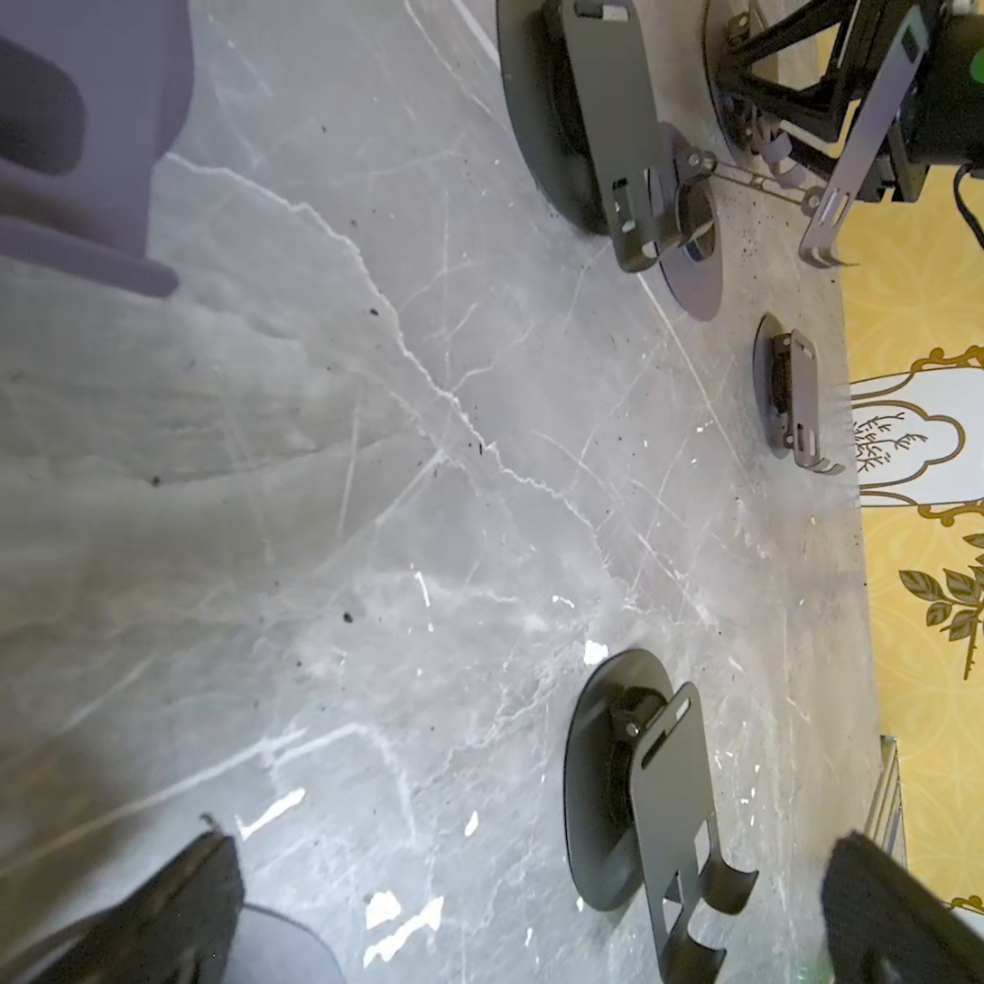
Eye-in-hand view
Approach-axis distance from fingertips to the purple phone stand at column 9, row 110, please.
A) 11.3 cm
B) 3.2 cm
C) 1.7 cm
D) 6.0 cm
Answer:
B)
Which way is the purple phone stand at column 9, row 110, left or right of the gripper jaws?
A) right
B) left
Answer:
B)
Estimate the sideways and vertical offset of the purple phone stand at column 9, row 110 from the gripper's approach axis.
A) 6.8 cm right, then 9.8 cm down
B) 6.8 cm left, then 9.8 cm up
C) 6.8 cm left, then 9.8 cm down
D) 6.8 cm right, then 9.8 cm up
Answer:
B)
